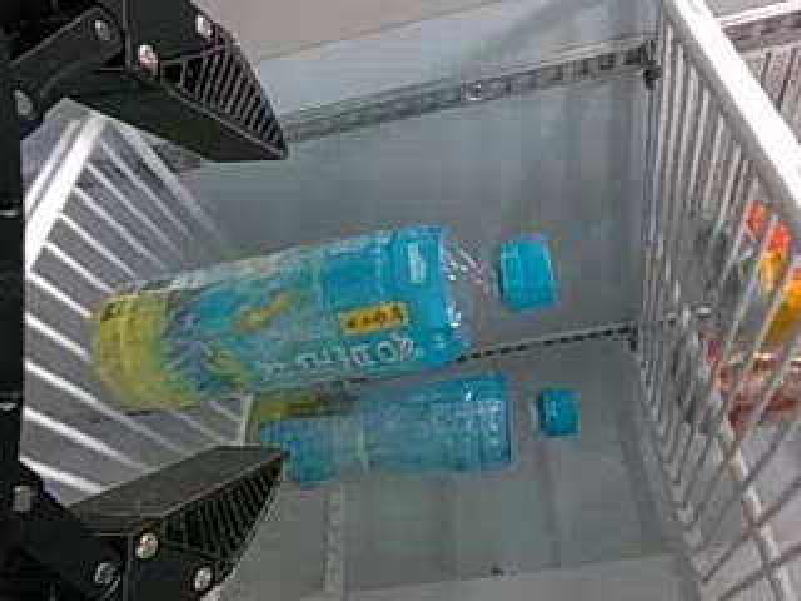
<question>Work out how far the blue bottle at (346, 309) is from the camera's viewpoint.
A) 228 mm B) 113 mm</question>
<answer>A) 228 mm</answer>
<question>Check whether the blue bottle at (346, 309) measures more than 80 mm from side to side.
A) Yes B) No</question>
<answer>B) No</answer>
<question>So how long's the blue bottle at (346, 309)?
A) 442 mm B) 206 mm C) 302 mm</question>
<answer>B) 206 mm</answer>
